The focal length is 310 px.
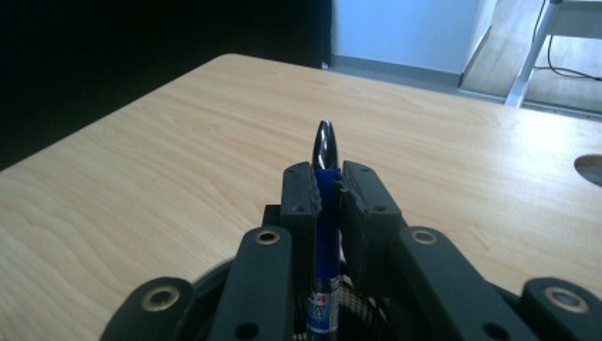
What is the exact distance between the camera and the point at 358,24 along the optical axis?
176.3 centimetres

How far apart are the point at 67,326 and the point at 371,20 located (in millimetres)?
1853

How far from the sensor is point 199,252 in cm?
24.5

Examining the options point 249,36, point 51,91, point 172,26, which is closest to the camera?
point 51,91

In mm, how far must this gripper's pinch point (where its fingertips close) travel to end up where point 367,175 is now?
22

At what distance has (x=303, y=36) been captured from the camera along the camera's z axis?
4.504ft

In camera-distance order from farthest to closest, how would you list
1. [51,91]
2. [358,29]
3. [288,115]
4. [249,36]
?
[358,29] → [249,36] → [51,91] → [288,115]

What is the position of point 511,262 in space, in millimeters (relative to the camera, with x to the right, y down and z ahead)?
(148, 65, 215)

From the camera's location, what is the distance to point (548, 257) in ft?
0.704

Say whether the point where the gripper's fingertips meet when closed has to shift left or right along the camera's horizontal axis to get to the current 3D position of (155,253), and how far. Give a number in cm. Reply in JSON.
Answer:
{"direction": "left", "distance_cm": 12.6}

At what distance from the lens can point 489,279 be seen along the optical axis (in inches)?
8.16

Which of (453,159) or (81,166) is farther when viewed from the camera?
(81,166)

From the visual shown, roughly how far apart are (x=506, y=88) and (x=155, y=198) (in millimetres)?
1829

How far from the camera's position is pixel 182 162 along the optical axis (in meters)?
0.335

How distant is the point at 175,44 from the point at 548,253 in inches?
48.81

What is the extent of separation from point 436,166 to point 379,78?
5.348 ft

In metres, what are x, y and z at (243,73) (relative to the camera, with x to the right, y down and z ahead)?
(-0.093, -0.157, 0.501)

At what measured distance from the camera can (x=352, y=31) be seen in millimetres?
1804

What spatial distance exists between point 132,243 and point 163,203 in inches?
1.79

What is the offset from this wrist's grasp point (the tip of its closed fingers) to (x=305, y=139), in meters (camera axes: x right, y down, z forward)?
(-0.003, -0.040, 0.233)

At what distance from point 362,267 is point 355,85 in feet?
1.262

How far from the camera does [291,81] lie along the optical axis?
460 mm

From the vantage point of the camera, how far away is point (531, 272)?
208mm

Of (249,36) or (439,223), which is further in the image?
(249,36)

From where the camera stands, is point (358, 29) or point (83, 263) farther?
point (358, 29)

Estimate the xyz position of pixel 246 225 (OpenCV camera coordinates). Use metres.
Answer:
(-0.046, 0.047, 0.262)

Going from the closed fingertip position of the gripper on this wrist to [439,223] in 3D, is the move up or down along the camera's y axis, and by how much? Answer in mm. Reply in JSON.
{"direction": "down", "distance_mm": 36}
